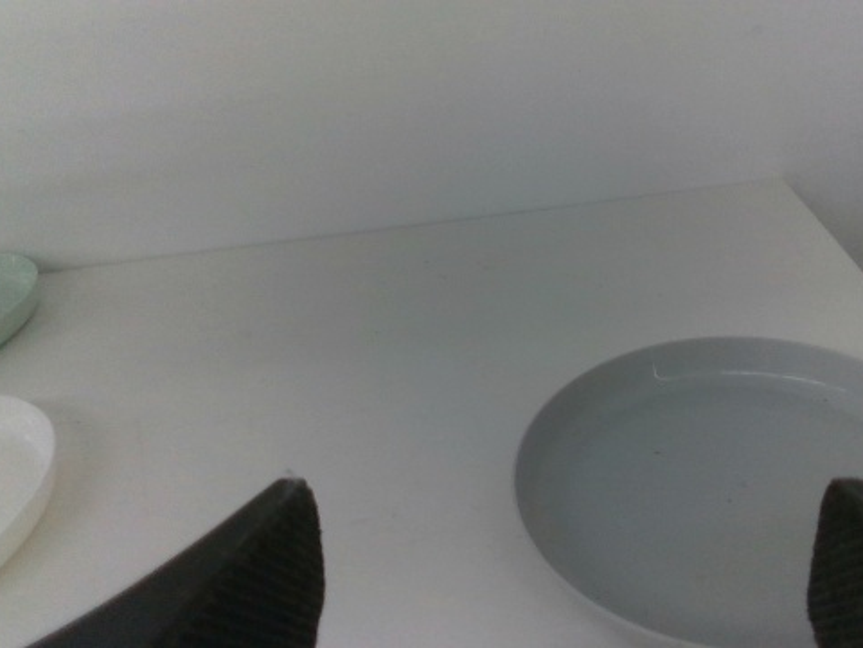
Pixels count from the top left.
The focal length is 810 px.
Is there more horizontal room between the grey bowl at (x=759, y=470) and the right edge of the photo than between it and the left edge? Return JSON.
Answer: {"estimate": "no"}
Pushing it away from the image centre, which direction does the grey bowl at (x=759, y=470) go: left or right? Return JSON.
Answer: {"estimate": "right"}
